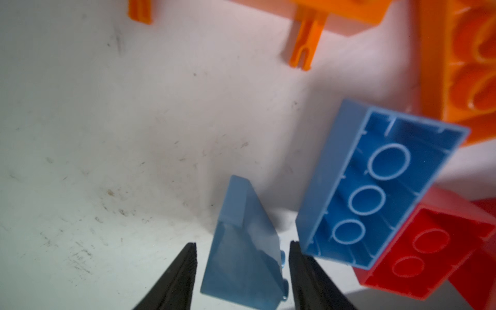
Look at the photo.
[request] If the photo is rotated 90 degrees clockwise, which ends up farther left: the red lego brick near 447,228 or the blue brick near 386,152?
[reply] the red lego brick
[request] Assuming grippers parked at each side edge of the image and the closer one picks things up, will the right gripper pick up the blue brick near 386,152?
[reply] yes
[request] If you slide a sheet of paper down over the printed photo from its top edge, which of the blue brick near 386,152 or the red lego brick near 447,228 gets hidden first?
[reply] the blue brick
